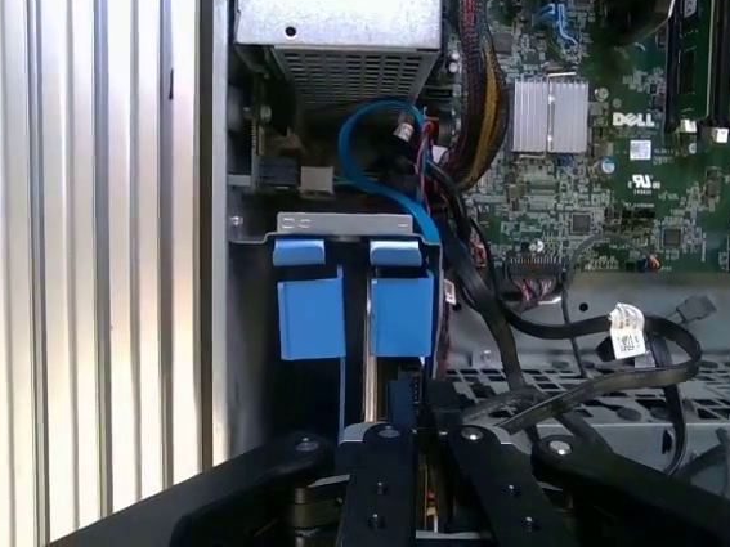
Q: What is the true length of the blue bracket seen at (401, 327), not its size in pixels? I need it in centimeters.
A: 4 centimetres.
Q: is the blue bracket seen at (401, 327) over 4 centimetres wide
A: No.
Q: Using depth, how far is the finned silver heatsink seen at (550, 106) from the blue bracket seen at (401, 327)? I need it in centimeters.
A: 19 centimetres.
